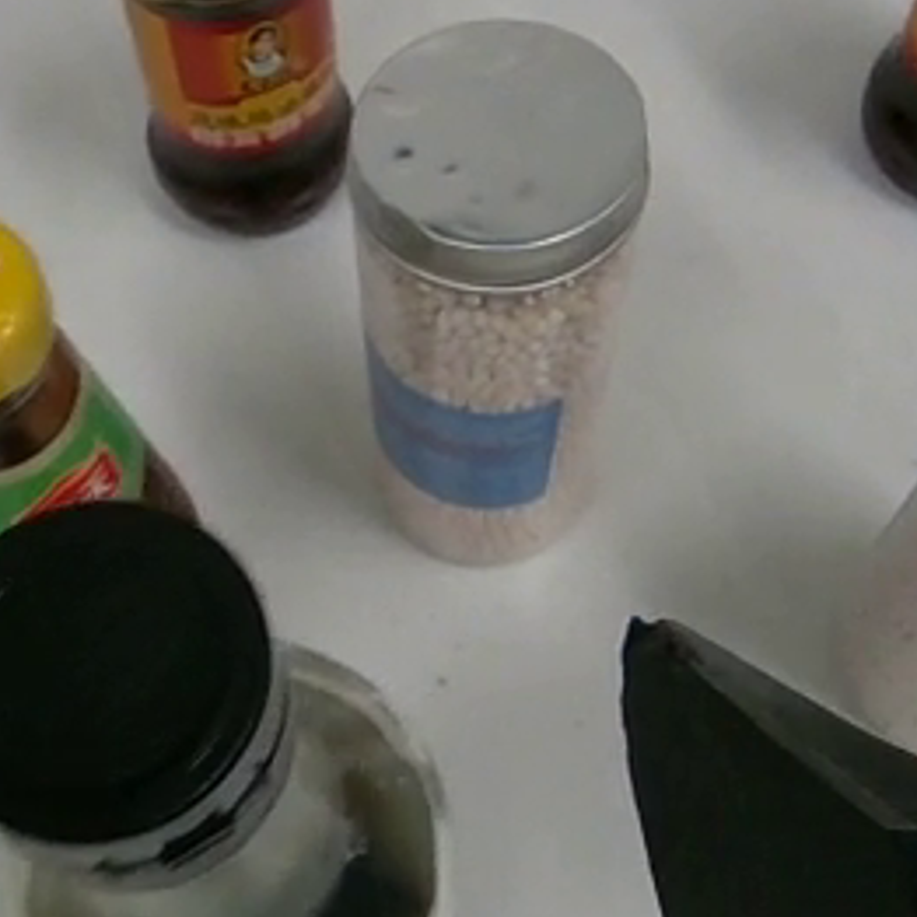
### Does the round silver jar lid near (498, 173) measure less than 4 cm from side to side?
no

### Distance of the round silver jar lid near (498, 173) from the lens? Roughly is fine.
around 26 cm

